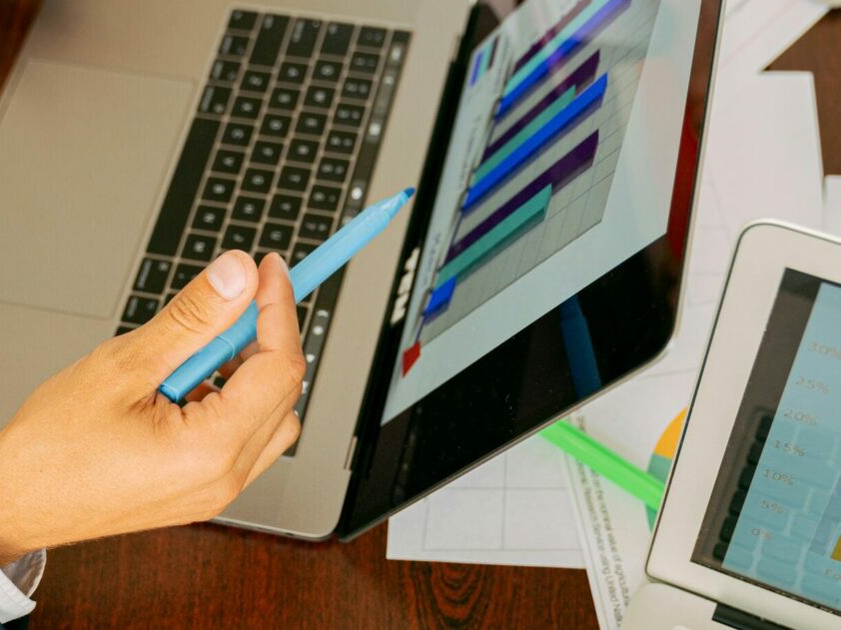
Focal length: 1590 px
Is the width of the green highlighter above 1 in? No
What is the longest measurement of the keyboard key near (x=183, y=188)? Report lengths in inches. 3.5
checking depth order, the green highlighter or the laptop keyboard near (x=275, y=156) nearer the camera? green highlighter
